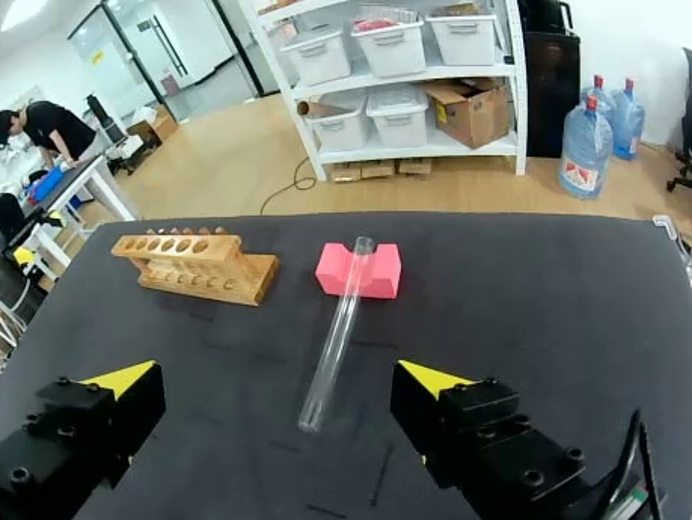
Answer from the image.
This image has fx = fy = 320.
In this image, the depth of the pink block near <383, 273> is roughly thirty centimetres.
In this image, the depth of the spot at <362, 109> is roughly one hundred fifty-two centimetres.
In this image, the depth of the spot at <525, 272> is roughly thirty-one centimetres.
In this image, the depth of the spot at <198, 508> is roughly twenty-one centimetres.
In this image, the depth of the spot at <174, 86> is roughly three hundred sixty-seven centimetres.
